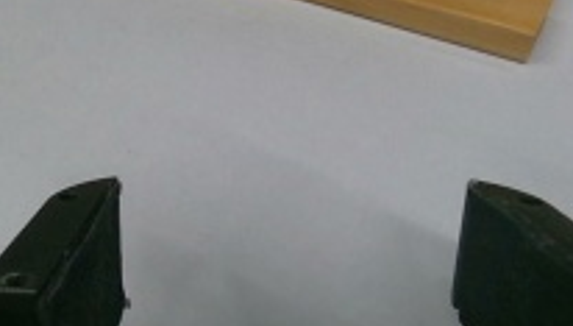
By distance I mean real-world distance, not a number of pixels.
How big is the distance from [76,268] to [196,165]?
0.080 meters

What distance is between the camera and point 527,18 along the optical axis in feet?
0.555

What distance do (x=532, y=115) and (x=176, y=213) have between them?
0.092 meters

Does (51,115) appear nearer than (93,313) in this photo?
No

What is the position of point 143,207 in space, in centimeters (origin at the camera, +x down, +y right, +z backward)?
(1.1, -3.5, -14.4)

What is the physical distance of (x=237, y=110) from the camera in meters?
0.163

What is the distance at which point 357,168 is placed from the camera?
0.490 ft

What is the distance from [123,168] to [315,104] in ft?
0.175

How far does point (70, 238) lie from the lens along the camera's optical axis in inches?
2.96

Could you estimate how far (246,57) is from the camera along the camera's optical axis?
176 millimetres

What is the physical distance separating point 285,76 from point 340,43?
0.069 ft

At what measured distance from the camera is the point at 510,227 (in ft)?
0.284

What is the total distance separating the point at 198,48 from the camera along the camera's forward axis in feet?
0.588

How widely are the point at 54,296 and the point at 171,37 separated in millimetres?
130

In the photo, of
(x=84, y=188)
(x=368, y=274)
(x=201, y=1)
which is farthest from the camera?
(x=201, y=1)

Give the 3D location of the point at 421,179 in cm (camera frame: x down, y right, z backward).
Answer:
(0.4, 3.1, -14.6)

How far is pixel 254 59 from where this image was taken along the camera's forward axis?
17.5 centimetres

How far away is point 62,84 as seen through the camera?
0.563 ft

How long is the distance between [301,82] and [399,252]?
2.27 inches

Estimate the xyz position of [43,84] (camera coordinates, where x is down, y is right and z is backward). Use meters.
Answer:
(-0.023, -0.071, -0.172)

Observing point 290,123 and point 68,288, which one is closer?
point 68,288

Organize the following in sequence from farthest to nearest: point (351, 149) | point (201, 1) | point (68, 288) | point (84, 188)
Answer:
point (201, 1)
point (351, 149)
point (84, 188)
point (68, 288)

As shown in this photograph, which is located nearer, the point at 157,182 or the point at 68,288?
the point at 68,288
